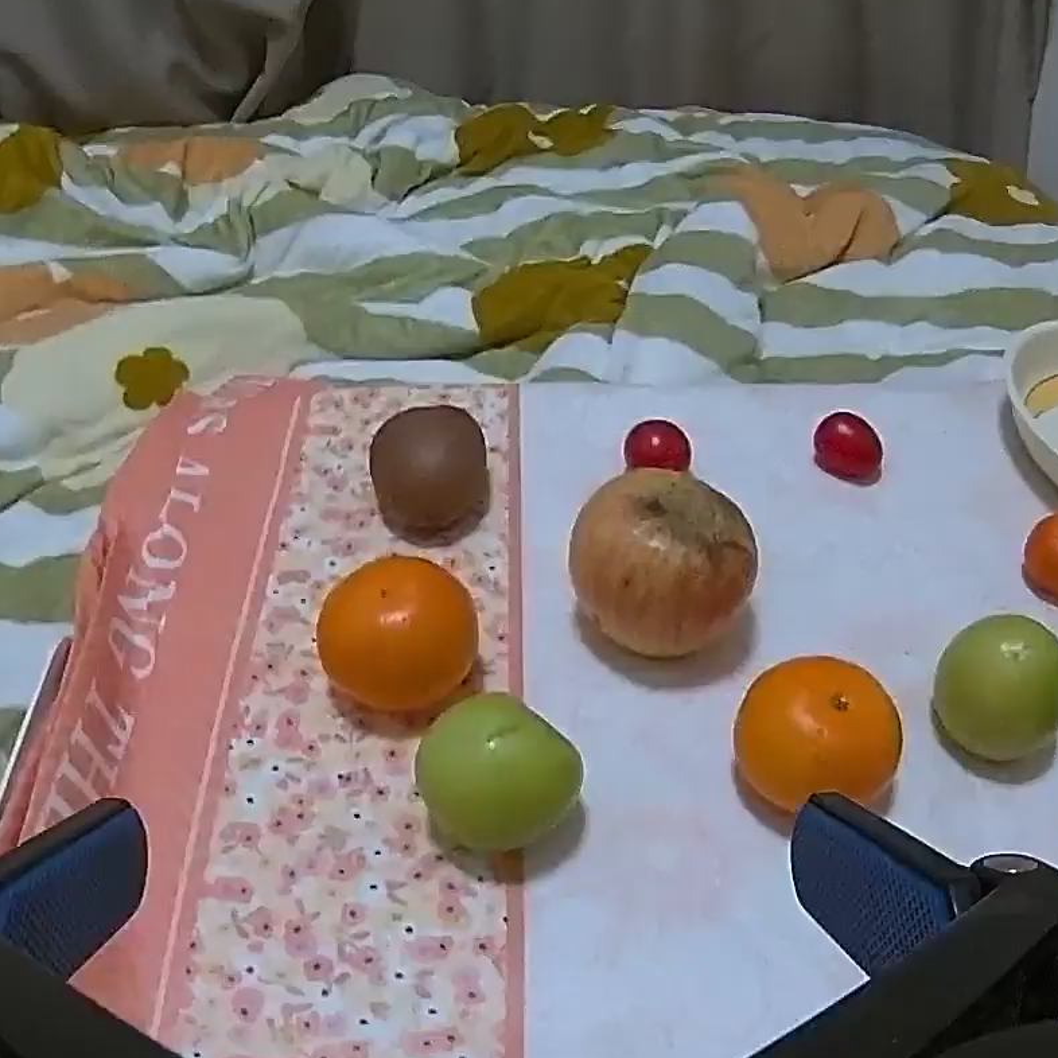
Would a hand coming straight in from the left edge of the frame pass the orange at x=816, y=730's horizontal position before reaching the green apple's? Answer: No
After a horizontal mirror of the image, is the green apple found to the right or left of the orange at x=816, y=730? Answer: Right
